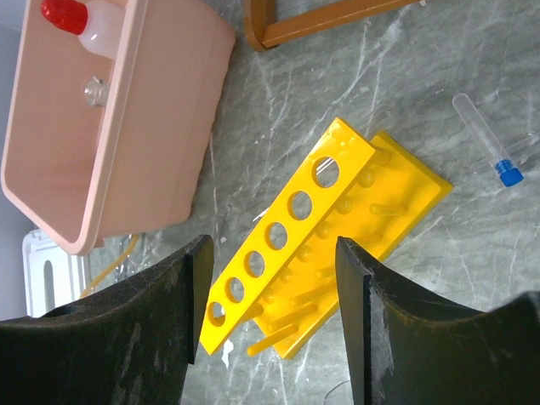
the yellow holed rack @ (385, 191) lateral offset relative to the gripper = right: 8.8 centimetres
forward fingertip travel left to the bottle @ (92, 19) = 32.0 centimetres
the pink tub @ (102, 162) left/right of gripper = left
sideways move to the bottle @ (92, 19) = left: 20.7 centimetres
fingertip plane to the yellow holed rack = 12.6 centimetres
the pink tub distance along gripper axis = 14.9 centimetres
